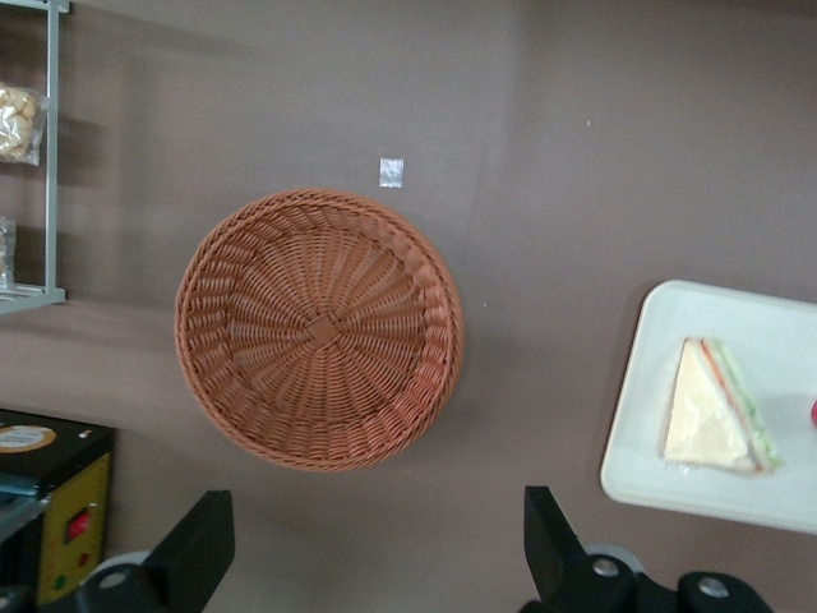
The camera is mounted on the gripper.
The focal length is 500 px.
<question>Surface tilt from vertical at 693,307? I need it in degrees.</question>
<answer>89°.</answer>
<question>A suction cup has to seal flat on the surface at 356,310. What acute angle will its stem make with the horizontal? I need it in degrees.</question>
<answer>89°.</answer>
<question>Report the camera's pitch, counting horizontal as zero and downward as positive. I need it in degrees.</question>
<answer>82°.</answer>
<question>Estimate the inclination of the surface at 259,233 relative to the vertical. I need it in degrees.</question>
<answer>31°.</answer>
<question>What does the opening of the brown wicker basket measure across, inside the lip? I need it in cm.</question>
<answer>27.5 cm.</answer>
